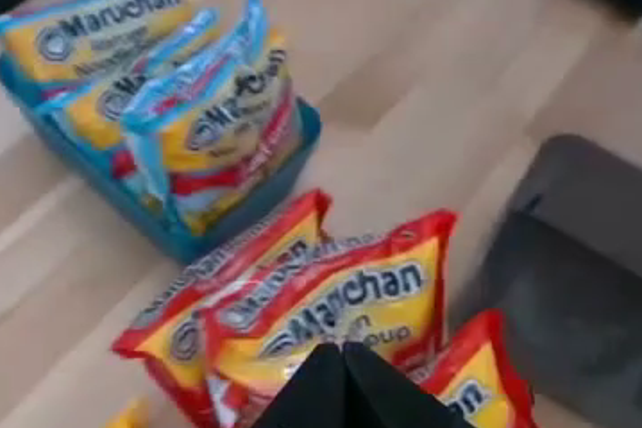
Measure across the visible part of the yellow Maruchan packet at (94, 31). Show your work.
True size ~ 11.8 cm
Edge pixels: (10, 56), (190, 3)
Size in pixels = sqrt((190 - 10)**2 + (56 - 3)**2) = 188 px
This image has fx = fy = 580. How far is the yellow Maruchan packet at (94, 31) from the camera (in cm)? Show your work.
Distance from the camera = focal length * true size / size in pixels = 580 * 11.8 / 188 = 36.4 cm
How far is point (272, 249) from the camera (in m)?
0.302
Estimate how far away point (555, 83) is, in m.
0.490
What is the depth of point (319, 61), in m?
0.473
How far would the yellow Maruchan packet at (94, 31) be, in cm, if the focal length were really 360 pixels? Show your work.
Distance from the camera = focal length * true size / size in pixels = 360 * 11.8 / 188 = 22.6 cm
